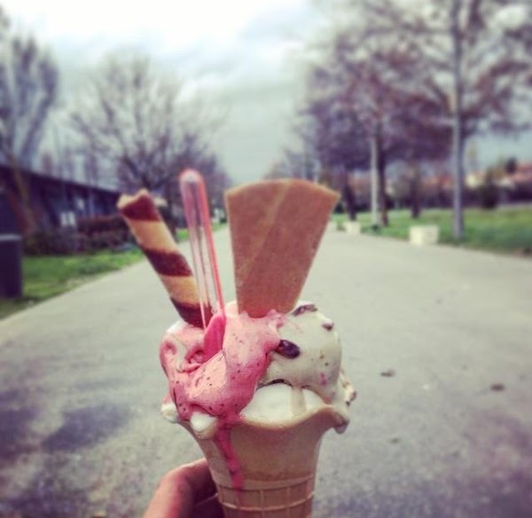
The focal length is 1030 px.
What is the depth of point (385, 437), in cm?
66.9
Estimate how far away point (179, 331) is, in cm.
47.5
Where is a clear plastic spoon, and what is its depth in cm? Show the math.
Pixel: (200, 242)
Endpoints: (190, 169), (206, 327)
Apparent span = √((206 - 190)² + (327 - 169)²) = 159 px
Physical span ≈ 6.6 cm
Distance from the camera = focal length · physical span / apparent span = 1030 · 6.6 / 159 = 42.8 cm
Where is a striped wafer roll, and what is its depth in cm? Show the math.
Pixel: (162, 253)
Endpoints: (125, 194), (201, 325)
Apparent span = √((201 - 125)² + (325 - 194)²) = 151 px
Physical span ≈ 6.5 cm
Distance from the camera = focal length · physical span / apparent span = 1030 · 6.5 / 151 = 44.3 cm
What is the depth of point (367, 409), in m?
0.646
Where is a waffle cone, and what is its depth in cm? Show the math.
Pixel: (270, 466)
Endpoints: (219, 497), (334, 424)
Apparent span = √((334 - 219)² + (497 - 424)²) = 136 px
Physical span ≈ 6.2 cm
Distance from the camera = focal length · physical span / apparent span = 1030 · 6.2 / 136 = 47.0 cm
